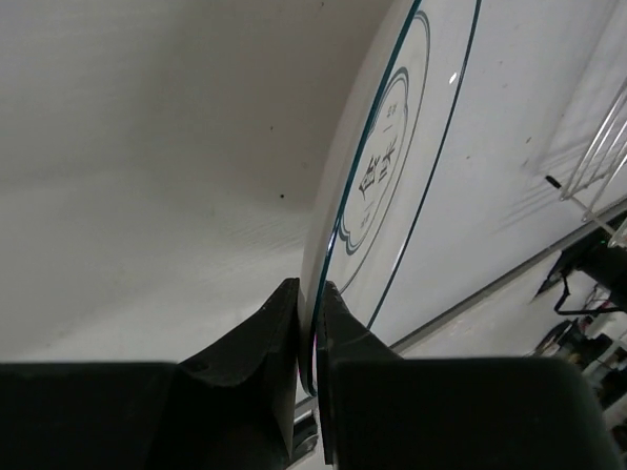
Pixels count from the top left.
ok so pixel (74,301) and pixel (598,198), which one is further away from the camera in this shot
pixel (598,198)
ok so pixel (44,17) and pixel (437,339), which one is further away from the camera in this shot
pixel (437,339)
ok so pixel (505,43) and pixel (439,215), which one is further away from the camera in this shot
pixel (439,215)
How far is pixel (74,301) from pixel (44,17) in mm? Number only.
107
